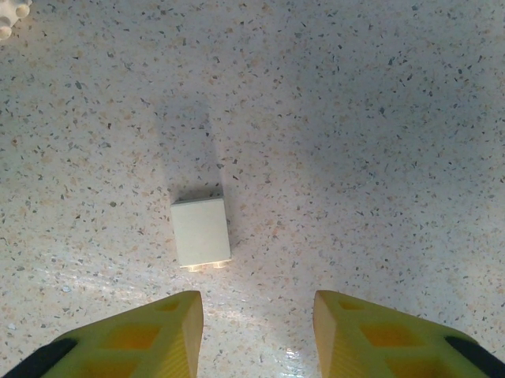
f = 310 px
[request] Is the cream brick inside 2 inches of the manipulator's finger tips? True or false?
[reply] False
